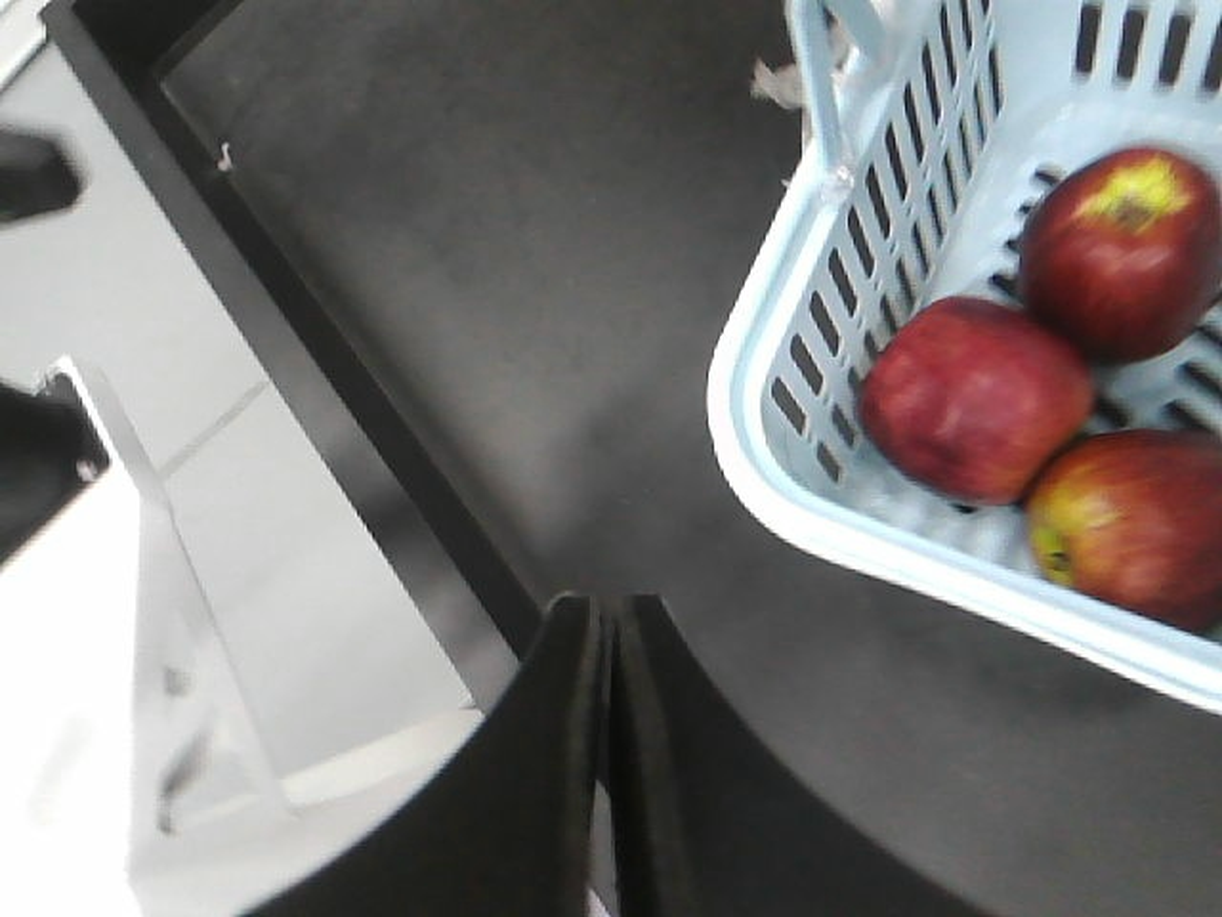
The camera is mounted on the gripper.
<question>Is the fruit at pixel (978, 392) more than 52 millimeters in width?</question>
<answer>Yes.</answer>
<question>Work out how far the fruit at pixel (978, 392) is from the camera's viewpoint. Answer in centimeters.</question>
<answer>33.4</answer>
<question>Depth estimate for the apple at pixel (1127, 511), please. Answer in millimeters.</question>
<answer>317</answer>
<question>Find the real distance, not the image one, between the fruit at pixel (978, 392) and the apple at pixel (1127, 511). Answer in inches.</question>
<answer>2.4</answer>
